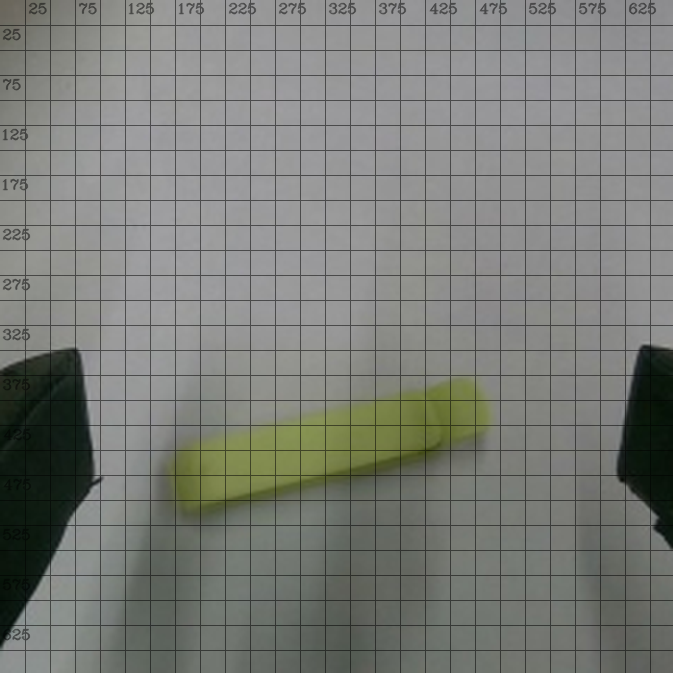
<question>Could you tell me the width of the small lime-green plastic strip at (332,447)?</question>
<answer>Approx. 1.4 cm</answer>
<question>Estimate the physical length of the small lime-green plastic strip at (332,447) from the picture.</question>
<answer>Approx. 7.4 cm</answer>
